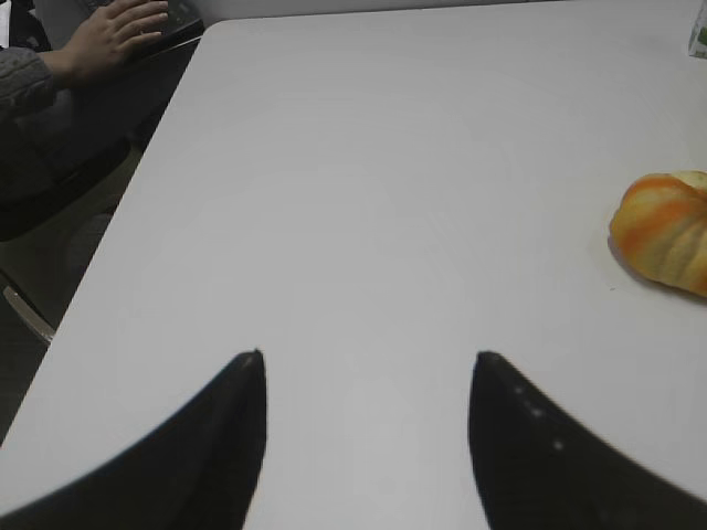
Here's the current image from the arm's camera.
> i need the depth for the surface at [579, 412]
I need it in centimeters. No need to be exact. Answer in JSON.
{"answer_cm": 31}
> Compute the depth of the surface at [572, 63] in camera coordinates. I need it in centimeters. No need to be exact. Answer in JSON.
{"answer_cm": 52}
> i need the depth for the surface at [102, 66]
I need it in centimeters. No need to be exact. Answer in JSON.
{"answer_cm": 75}
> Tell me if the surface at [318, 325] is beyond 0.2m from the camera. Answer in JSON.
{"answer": true}
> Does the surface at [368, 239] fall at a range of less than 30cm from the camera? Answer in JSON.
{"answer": false}
